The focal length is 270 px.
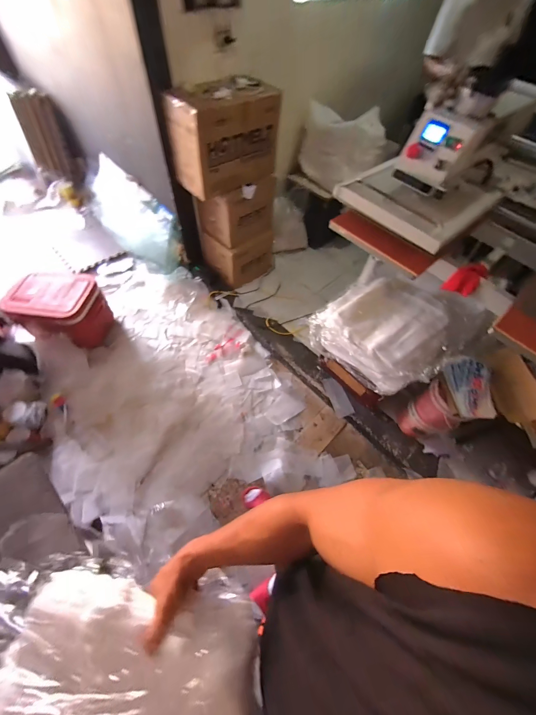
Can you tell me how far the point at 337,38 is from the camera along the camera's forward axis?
5.346 ft

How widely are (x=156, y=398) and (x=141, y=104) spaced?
149.5 centimetres

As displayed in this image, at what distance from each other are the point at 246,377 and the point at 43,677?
56.06 inches

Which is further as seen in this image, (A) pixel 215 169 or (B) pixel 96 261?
(B) pixel 96 261

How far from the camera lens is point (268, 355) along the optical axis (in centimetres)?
182.5

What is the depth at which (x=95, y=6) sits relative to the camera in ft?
3.750

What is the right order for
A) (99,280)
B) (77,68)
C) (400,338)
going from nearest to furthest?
1. (400,338)
2. (77,68)
3. (99,280)

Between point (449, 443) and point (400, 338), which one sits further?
point (449, 443)

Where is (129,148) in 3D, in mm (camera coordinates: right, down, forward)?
(-841, -1264, 1663)

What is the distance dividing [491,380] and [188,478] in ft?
4.952

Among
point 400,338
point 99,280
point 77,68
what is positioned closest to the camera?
point 400,338

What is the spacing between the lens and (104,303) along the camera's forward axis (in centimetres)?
177.6

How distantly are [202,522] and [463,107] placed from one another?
1846 mm

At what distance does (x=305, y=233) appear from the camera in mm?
2182

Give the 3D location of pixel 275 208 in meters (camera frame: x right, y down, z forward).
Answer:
(0.058, -1.095, 2.019)

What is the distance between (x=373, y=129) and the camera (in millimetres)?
1647

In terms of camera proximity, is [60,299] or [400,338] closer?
[400,338]

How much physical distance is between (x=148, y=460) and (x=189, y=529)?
1.360ft

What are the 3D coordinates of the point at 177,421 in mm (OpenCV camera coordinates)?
(-525, 369, 1590)

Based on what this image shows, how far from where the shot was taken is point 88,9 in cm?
117.7

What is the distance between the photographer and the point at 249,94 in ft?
4.460

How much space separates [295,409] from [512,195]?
167.1 centimetres

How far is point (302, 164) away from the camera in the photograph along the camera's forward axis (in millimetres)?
1972
